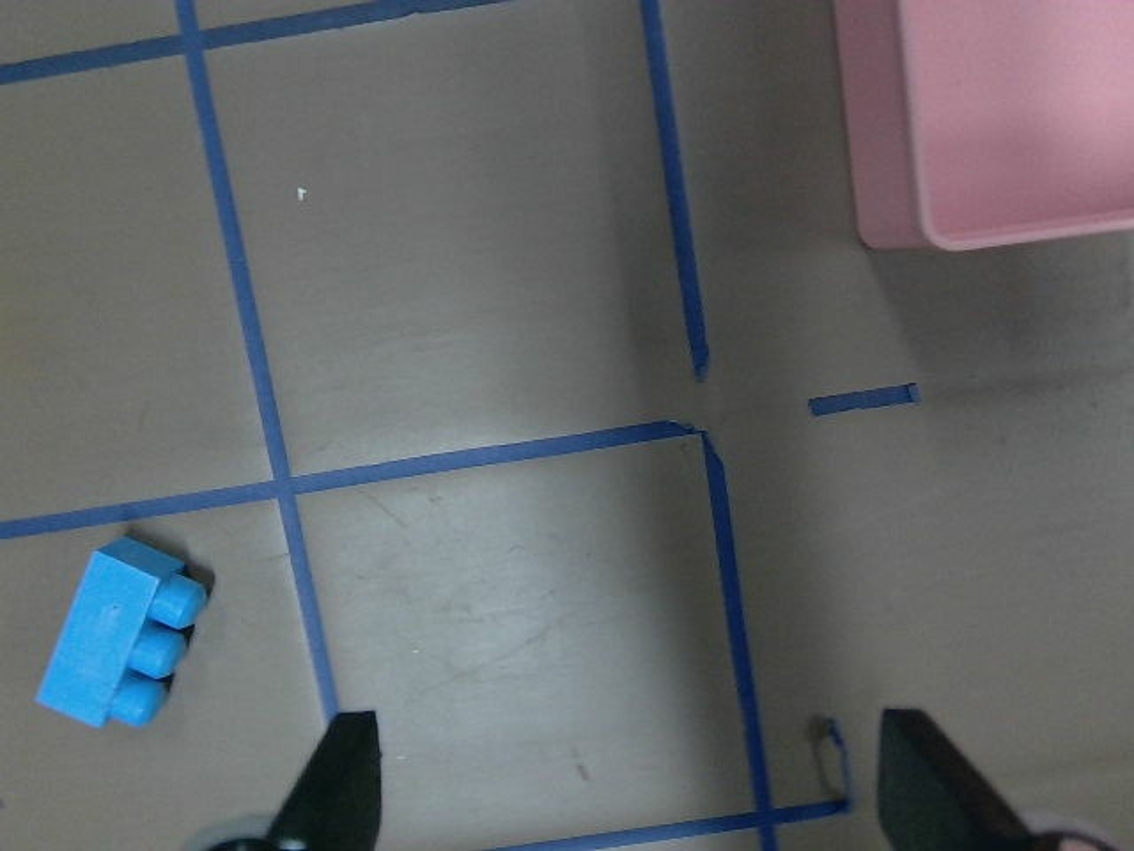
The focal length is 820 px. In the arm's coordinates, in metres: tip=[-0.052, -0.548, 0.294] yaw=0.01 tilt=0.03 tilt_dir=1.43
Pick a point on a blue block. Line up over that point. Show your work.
Blue block: at (119, 639)
Spot straight below the gripper: (596, 485)
Error right in the picture: about -0.258 m
Error up in the picture: about -0.072 m
Picture right, in the arm's axes = (cos(yaw), sin(yaw)) = (cos(0.01), sin(0.01)) = (1.000, 0.010)
Picture up, in the arm's axes = (-sin(yaw), cos(yaw)) = (-0.010, 1.000)
Move = error right * picture right + error up * picture up = -0.258 * (1.000, 0.010) + (-0.072) * (-0.010, 1.000) = (-0.257, -0.075) m
Goal = tip + move = (-0.052, -0.548) + (-0.257, -0.075) = (-0.309, -0.623) m
Distance to move = sqrt((-0.257)^2 + (-0.075)^2) = 0.268 m
Lined up to begin with (within 0.02 m)? 0.268 >= 0.02, so no
